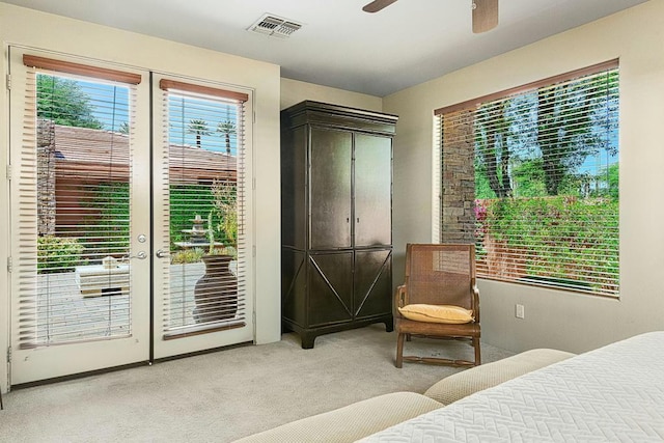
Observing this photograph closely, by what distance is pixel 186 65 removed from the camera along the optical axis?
3.54 meters

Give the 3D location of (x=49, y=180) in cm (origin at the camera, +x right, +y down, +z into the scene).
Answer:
(-206, -30, 299)

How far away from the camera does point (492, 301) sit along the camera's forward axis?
389 centimetres

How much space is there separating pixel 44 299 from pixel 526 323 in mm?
3834

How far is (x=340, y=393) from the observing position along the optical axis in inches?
112

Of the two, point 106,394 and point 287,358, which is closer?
point 106,394

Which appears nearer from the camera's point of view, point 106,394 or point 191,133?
point 106,394

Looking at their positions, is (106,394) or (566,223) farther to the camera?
(566,223)

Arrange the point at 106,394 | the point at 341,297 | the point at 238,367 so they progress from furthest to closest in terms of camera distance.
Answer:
the point at 341,297, the point at 238,367, the point at 106,394

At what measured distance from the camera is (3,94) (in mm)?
2838

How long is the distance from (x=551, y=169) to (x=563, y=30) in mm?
1101

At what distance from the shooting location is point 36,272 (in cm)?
295

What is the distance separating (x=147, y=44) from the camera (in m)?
3.37

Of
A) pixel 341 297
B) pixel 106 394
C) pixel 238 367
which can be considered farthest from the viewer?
pixel 341 297

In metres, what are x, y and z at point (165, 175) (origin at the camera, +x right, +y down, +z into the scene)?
(-1.40, -0.38, 3.45)

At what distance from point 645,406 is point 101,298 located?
3357mm

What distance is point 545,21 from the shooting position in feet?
10.2

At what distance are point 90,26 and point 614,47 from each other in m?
3.90

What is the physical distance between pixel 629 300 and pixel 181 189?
3.57m

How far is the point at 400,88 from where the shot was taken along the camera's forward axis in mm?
4793

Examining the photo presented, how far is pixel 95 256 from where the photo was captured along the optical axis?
10.4ft

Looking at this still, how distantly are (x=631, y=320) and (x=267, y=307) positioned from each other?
2952mm

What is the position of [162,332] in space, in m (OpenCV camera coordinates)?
(-1.42, 0.93, 3.44)
